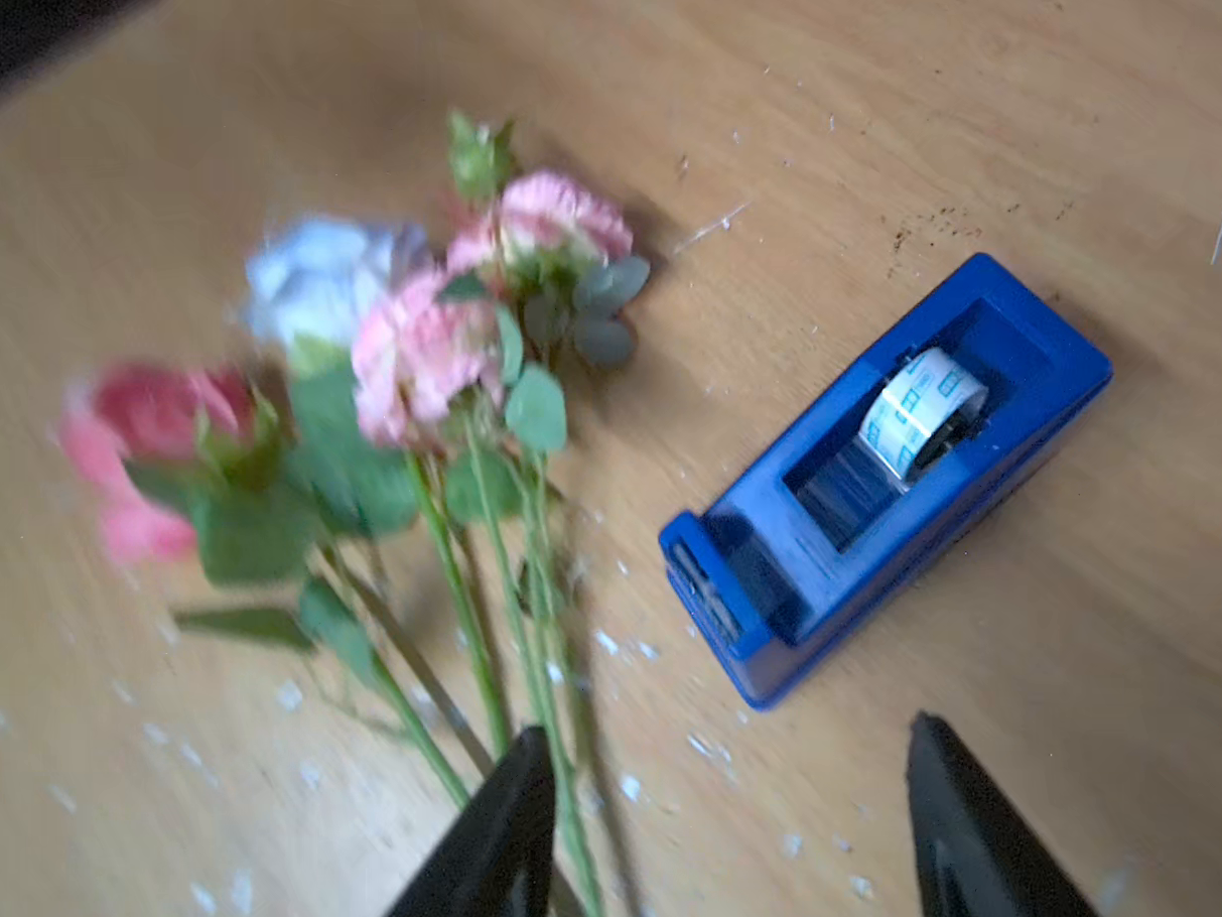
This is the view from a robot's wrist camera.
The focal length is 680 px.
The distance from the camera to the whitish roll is 202 mm.
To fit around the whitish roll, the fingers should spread 37 mm.
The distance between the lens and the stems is 268 mm.
